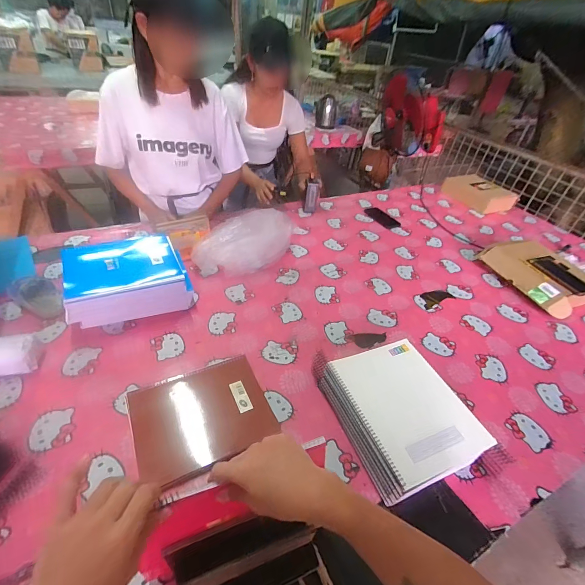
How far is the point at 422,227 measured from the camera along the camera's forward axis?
1397 millimetres

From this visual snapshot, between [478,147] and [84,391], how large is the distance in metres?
2.13

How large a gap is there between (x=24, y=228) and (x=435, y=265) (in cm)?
233.3

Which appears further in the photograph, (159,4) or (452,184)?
(452,184)

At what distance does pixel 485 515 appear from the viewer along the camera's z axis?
57.7 centimetres

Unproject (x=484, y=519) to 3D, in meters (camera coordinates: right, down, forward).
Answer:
(0.341, 0.402, 0.573)

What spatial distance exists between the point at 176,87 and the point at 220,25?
0.23 metres

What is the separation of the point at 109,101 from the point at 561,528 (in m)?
2.48

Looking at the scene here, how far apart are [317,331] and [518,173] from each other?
153.1 centimetres

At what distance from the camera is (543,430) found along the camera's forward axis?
711mm

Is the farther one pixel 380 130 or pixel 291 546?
pixel 380 130

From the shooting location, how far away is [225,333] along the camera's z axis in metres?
0.83

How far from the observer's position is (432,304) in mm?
1004

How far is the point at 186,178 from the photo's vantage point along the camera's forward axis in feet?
3.82

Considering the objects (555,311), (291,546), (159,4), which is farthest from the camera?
(555,311)

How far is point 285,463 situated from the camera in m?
0.36

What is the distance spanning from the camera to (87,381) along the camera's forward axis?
0.69 m

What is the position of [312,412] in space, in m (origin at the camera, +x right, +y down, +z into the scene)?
(0.042, 0.254, 0.684)

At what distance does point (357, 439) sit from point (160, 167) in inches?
40.71

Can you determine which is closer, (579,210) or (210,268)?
(210,268)

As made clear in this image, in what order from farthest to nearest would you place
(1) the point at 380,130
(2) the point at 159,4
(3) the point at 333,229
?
(1) the point at 380,130 → (3) the point at 333,229 → (2) the point at 159,4

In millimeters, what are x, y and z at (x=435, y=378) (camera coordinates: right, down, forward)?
(296, 178, 671)

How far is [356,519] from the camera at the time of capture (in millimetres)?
335
